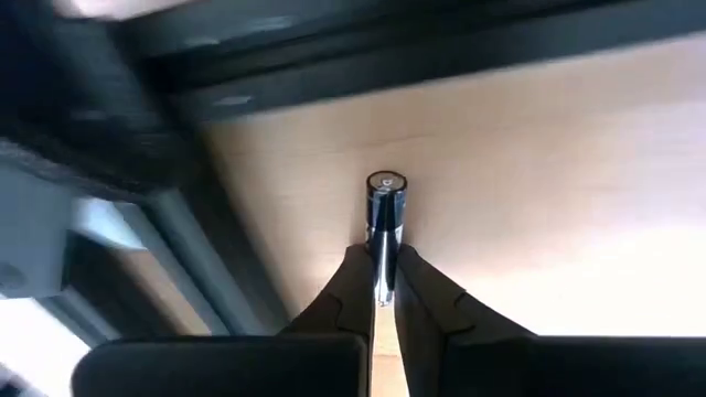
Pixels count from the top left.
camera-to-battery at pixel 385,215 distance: 9.1 cm
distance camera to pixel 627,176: 8.4 cm
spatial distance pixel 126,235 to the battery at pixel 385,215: 6.9 cm
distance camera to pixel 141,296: 13.6 cm
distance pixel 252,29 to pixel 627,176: 9.0 cm
